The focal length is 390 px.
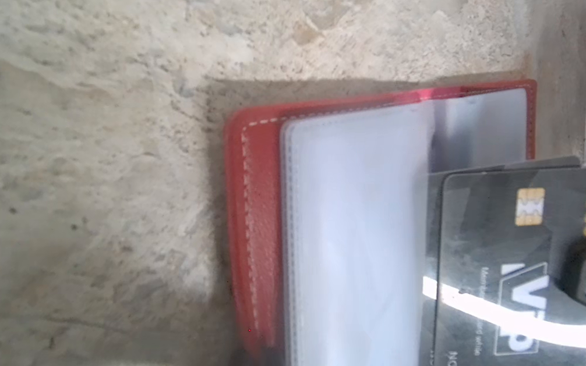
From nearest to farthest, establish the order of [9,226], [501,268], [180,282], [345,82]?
[9,226]
[180,282]
[345,82]
[501,268]

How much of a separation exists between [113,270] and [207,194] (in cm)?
2.3

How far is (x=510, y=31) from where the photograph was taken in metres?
0.169

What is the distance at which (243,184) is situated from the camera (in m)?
0.088

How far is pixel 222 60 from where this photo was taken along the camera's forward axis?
81mm

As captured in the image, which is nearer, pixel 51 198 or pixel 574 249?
pixel 51 198

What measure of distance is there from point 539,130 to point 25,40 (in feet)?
0.710

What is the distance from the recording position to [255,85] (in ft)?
0.289

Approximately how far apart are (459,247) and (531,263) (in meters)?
0.027

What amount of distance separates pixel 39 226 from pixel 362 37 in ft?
0.295

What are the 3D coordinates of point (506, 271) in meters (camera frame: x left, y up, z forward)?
(-0.070, -0.027, 0.141)

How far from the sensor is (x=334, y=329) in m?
0.112

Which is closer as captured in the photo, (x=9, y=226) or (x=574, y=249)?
(x=9, y=226)

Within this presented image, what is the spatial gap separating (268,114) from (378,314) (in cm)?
6.8

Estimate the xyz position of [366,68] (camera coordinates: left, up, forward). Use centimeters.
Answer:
(-2.0, 3.1, 11.3)

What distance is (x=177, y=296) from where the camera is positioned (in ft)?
0.272

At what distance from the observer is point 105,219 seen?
0.071 m

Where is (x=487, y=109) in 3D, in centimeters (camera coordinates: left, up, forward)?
(-7.3, 2.7, 15.5)

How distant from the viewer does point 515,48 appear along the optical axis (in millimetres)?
174

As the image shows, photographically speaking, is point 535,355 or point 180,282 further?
point 535,355

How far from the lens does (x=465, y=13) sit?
0.473 feet

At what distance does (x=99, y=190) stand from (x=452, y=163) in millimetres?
116

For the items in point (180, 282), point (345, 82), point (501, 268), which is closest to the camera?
point (180, 282)
